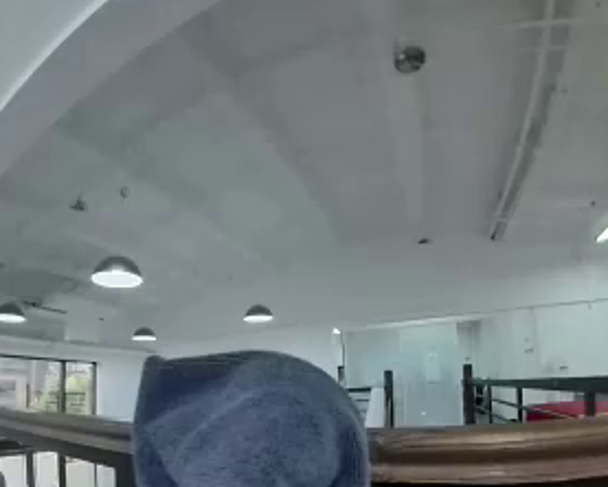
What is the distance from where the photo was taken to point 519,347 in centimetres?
579.4

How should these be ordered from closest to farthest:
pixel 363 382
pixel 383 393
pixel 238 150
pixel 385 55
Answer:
pixel 385 55 → pixel 238 150 → pixel 383 393 → pixel 363 382

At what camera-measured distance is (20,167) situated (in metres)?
3.02

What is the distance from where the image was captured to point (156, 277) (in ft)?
20.93

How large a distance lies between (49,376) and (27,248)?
10.823 ft

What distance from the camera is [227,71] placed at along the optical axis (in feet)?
9.49

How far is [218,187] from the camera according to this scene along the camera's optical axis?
14.559ft

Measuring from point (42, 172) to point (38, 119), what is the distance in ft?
9.05

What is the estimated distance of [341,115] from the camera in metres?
3.57

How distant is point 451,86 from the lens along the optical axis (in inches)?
127.18

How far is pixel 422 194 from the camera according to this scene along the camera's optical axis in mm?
5064

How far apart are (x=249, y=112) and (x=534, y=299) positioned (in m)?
5.48

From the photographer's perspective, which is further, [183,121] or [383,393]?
[383,393]

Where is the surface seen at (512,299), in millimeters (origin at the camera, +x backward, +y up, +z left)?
(-5647, -793, -3731)

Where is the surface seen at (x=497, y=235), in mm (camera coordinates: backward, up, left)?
(-5826, 270, -3397)

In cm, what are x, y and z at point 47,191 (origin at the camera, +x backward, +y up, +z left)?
(-347.5, 84.2, 309.8)

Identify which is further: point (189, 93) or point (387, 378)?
point (387, 378)

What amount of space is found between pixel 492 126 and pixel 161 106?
3.47 metres

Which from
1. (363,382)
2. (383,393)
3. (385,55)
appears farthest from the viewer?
(363,382)

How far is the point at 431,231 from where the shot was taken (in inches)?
244.64

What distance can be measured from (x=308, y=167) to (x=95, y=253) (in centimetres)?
374.6

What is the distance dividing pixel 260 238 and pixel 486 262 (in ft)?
13.33

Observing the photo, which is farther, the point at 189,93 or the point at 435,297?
the point at 435,297
